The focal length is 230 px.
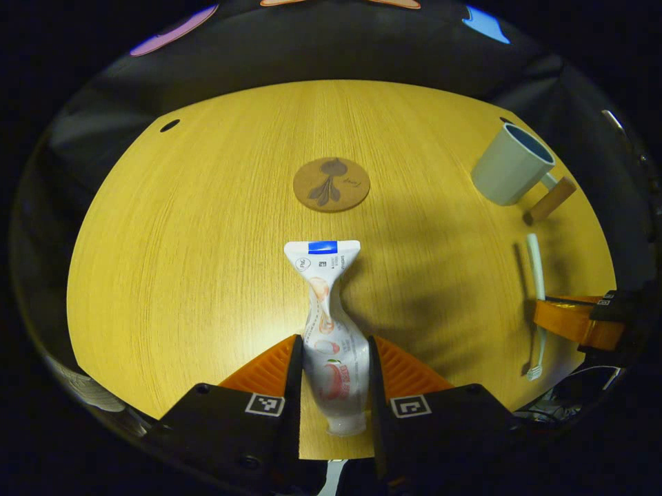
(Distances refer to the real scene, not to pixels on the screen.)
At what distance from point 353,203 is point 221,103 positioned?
444 mm

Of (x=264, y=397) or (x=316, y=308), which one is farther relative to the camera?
(x=316, y=308)

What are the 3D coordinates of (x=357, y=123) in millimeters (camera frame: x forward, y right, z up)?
(256, 34, 193)

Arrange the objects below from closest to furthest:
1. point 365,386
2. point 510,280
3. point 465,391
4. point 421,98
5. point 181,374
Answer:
point 465,391 → point 365,386 → point 181,374 → point 510,280 → point 421,98

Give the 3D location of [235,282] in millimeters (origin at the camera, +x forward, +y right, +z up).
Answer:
(167, -78, -31)

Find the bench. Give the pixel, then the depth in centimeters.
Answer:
(194, 226), 19.2 centimeters

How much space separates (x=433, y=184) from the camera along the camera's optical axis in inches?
8.09

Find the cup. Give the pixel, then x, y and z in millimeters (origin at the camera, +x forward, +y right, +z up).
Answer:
(512, 165), at (147, 177, 95)

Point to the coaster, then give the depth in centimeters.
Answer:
(332,184), 20.4 centimeters

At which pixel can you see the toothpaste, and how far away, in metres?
(329, 331), 0.112 metres

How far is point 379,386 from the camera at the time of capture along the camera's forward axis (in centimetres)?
7.9

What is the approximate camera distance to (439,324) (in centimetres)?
14.9

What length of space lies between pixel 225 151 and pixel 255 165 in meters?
0.068

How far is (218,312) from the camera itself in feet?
0.512

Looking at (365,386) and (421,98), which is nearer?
(365,386)

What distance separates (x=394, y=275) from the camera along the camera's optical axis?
0.167m

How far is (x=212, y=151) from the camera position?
24.6 centimetres

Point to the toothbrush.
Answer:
[536,269]

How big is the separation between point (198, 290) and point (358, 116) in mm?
316

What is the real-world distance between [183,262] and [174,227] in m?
0.052

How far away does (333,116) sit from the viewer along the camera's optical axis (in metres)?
0.268

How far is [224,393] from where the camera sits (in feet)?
0.208
